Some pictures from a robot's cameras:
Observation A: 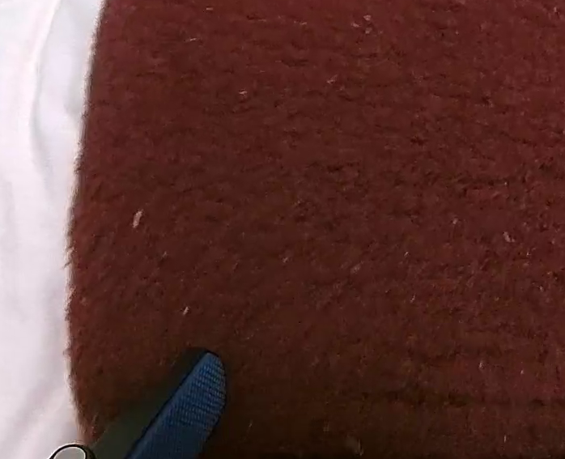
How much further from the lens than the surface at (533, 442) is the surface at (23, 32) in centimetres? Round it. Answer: Roughly 11 cm
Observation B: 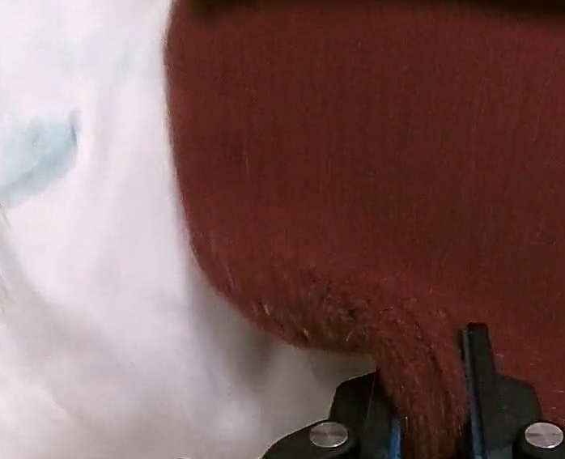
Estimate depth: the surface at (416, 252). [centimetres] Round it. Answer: Roughly 19 cm
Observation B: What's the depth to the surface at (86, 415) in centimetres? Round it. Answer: Roughly 18 cm
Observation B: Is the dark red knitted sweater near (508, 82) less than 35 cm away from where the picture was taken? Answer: Yes
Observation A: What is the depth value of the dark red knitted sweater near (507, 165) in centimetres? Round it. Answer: Roughly 12 cm
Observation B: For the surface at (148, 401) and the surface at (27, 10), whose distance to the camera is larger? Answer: The surface at (27, 10)
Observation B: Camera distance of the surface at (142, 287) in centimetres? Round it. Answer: Roughly 20 cm
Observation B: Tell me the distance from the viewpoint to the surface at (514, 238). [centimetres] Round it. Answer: Roughly 19 cm
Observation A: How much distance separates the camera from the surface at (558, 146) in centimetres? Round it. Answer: Roughly 12 cm
